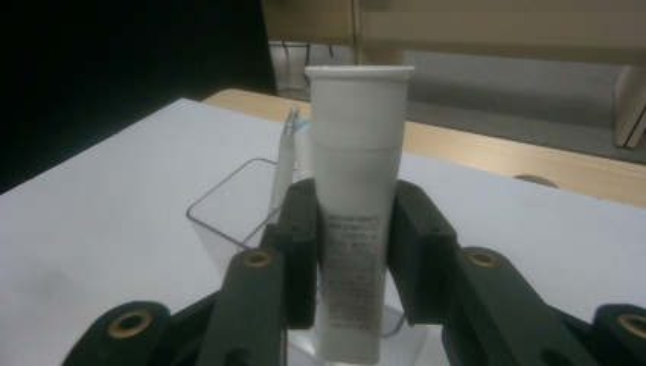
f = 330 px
Please report the distance between the lens and the surface at <261, 46>. [inches] Tell me briefly.
Maybe 52.0 inches.
Can you tell me whether the surface at <445, 90> or the surface at <602, 60> is closer to the camera? Tell me briefly.
That's the surface at <602, 60>.
Measured from the camera, is the white tube near <358, 221> farther than the surface at <265, 156>? Return a boolean.
false
Camera-to-surface at <279, 116> range? [inches] Tell me briefly.
Depth: 20.7 inches.
The surface at <66, 109> is how far from the camera? [inches] Tell me briefly.
34.2 inches from the camera.
Camera-to-surface at <294, 95> range? [inches] Tell me briefly.
It's roughly 82.1 inches from the lens.
